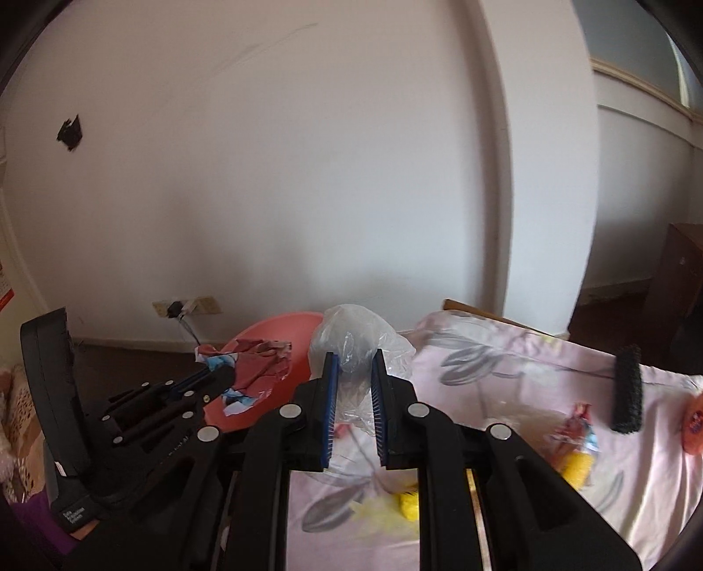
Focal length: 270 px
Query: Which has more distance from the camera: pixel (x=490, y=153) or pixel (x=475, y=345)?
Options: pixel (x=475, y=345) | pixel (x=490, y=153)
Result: pixel (x=490, y=153)
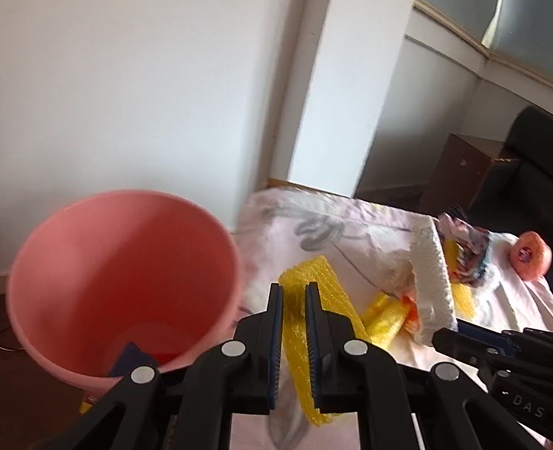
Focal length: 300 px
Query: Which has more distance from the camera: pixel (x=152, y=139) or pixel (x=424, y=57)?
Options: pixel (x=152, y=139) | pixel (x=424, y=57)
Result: pixel (x=424, y=57)
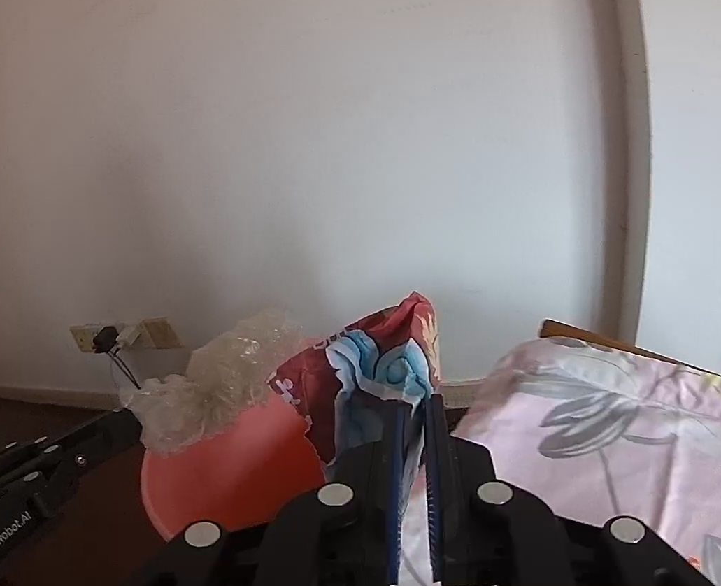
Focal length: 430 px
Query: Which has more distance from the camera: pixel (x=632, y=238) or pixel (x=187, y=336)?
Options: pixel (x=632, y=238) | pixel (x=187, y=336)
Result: pixel (x=187, y=336)
